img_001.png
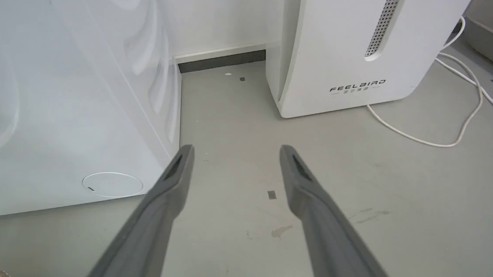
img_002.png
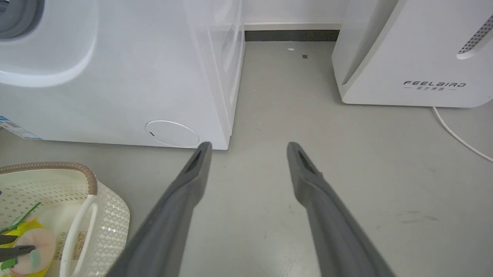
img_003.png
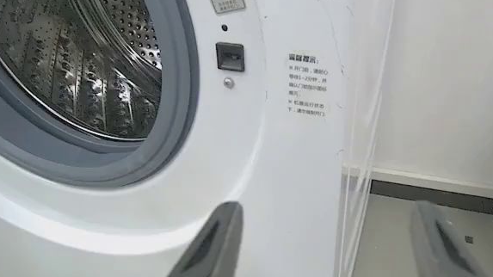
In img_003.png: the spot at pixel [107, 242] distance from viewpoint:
53.1 cm
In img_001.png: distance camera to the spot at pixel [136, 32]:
39.9 cm
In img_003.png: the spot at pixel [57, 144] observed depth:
55.7 cm
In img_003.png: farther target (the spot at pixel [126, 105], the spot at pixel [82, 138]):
The spot at pixel [126, 105]
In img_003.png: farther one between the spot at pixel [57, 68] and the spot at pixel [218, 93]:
The spot at pixel [57, 68]
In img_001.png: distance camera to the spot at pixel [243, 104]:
70.8 cm
